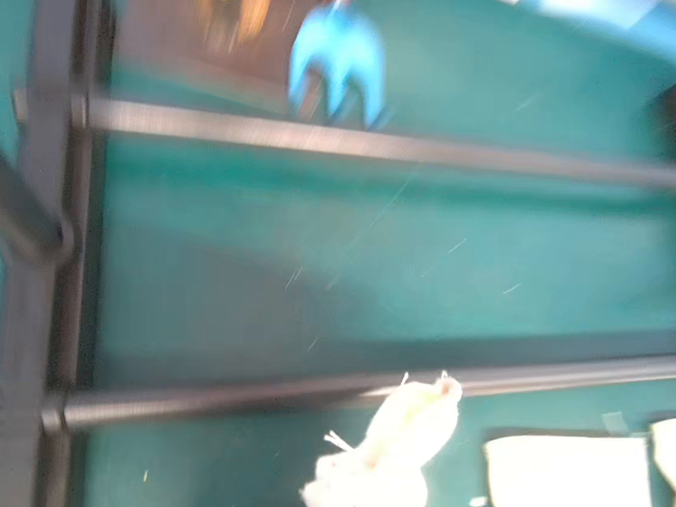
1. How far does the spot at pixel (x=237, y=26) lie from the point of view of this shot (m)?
It's about 0.303 m away.
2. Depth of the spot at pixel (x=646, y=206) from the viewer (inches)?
That's 15.3 in.
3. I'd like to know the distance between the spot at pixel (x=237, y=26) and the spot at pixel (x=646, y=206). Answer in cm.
Best guess: 38.9 cm.
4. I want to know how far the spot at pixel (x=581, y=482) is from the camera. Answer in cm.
Around 26.9 cm.
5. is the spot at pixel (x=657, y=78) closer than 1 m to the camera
Yes
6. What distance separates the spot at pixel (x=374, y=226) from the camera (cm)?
The depth is 29.2 cm.
